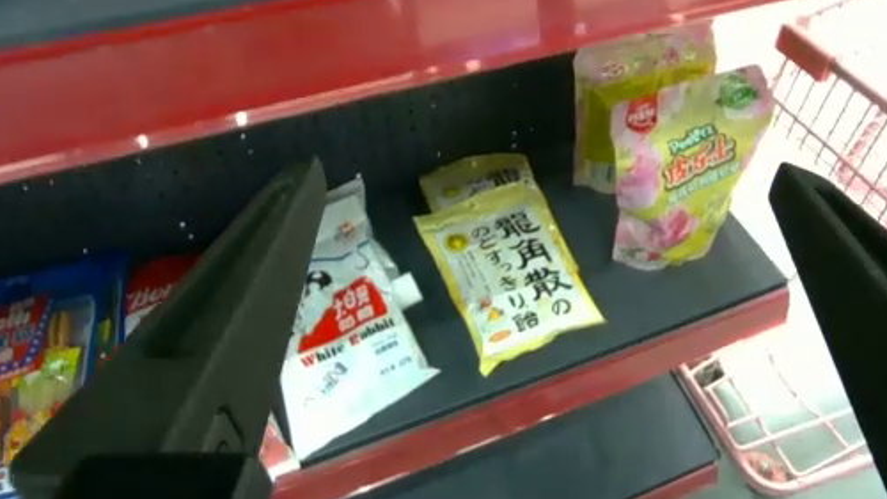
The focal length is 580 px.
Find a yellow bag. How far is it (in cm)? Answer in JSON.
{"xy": [518, 269], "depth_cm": 58.1}
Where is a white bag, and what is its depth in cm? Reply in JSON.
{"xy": [350, 331], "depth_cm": 52.5}
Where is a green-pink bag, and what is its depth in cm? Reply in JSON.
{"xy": [687, 171], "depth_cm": 54.4}
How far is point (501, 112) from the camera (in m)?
0.668
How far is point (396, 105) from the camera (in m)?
0.607
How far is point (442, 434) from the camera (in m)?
0.518
